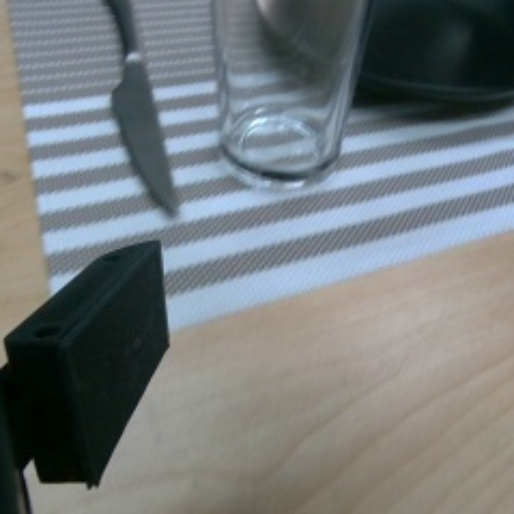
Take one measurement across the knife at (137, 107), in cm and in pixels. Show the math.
Actual size ~ 2.1 cm
Edge pixels: (112, 114), (153, 103)
Apparent size = sqrt((153 - 112)**2 + (114 - 103)**2) = 42 px
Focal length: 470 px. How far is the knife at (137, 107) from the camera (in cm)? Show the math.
Distance = focal length * actual size / apparent size = 470 * 2.1 / 42 = 23.5 cm
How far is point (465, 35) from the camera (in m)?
0.319
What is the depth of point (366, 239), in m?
0.200
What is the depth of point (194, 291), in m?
0.175
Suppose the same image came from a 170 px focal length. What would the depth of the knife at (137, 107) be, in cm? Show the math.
Distance = focal length * actual size / apparent size = 170 * 2.1 / 42 = 8.5 cm
